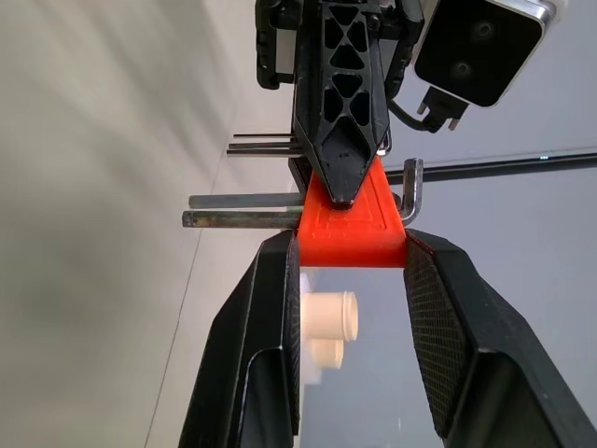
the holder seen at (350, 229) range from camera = 94 mm.
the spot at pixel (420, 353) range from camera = 80 mm.
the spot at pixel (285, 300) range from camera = 67 mm.
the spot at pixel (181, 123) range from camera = 244 mm.
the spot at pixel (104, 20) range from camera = 175 mm.
